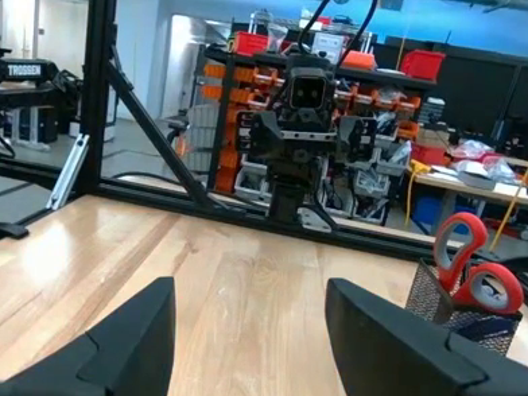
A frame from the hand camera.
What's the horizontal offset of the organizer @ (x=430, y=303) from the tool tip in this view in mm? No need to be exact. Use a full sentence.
In the left-right direction, the organizer @ (x=430, y=303) is displaced from the claw by 192 mm right.
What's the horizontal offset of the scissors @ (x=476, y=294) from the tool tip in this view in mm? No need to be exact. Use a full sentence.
In the left-right direction, the scissors @ (x=476, y=294) is displaced from the claw by 198 mm right.
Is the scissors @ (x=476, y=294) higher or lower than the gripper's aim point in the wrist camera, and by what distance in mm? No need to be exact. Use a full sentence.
Measured in the wrist cam image, the scissors @ (x=476, y=294)'s vertical distance from the end effector's aim line is 116 mm down.
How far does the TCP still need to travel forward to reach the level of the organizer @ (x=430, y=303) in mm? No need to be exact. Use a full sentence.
Looking down the gripper's axis, the fingertips are behind the organizer @ (x=430, y=303) by 248 mm.
